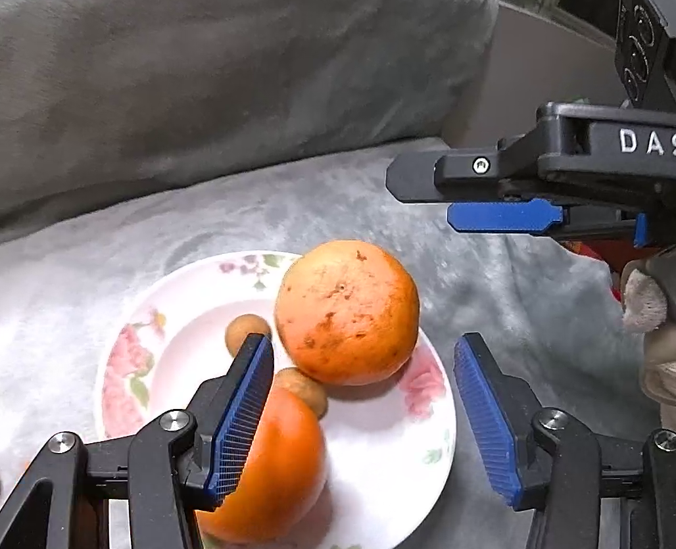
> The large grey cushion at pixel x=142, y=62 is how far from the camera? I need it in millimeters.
203 mm
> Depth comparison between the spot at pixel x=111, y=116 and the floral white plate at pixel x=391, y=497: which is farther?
the spot at pixel x=111, y=116
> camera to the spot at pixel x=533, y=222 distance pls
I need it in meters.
0.183 m
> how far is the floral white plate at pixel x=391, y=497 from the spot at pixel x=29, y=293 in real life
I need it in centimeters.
24.3 cm
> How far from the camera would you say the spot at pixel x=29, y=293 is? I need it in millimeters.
206 mm
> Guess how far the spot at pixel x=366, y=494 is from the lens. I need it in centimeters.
17.6 cm
